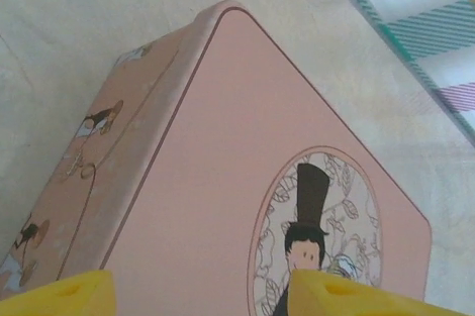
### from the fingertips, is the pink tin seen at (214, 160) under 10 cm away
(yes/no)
yes

